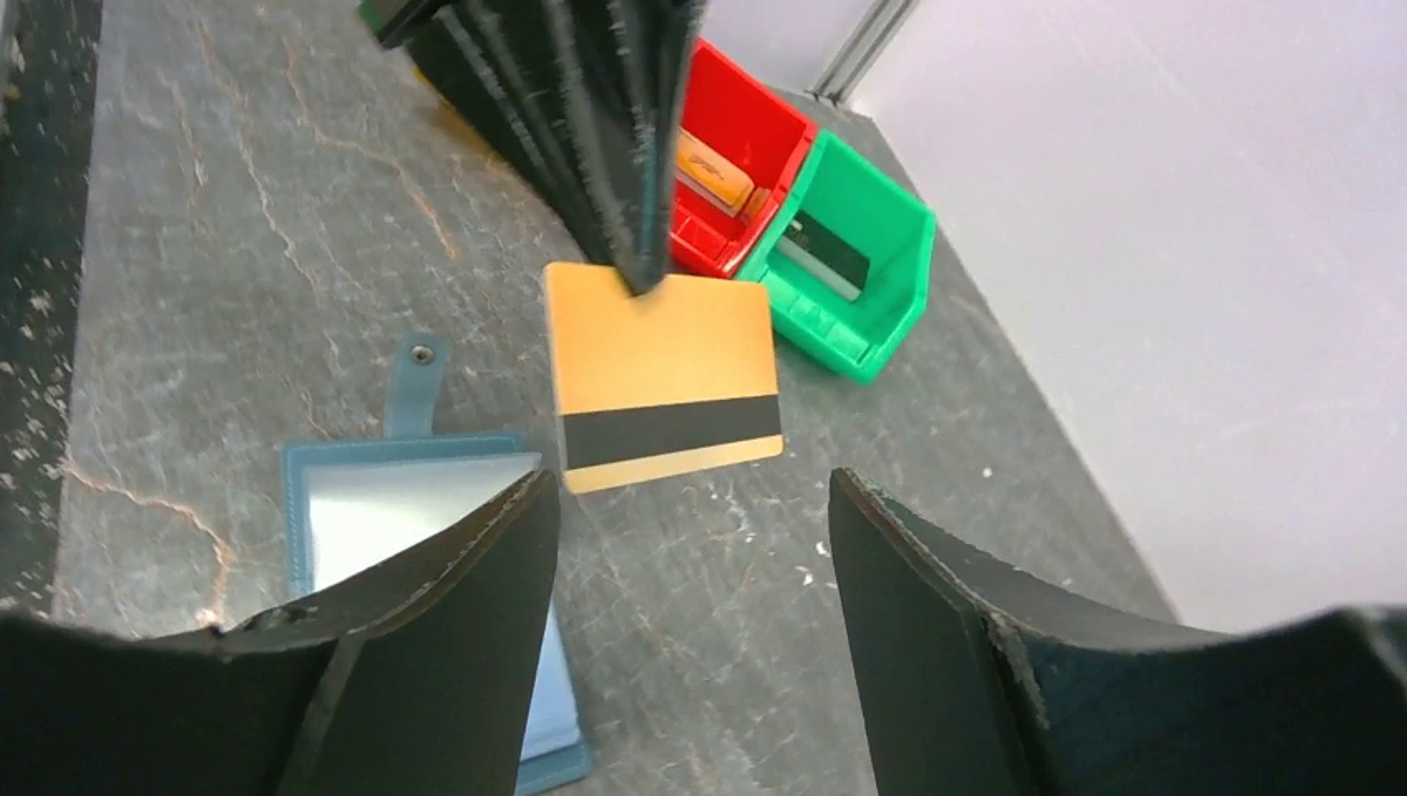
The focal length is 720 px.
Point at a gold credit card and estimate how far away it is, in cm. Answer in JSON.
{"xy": [661, 355], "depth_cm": 18.7}
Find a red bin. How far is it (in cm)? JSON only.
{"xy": [740, 116], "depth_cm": 57.3}
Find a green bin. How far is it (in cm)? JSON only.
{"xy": [851, 199], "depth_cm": 59.1}
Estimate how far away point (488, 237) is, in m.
0.438
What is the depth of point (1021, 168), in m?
0.697
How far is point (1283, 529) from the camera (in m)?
0.533
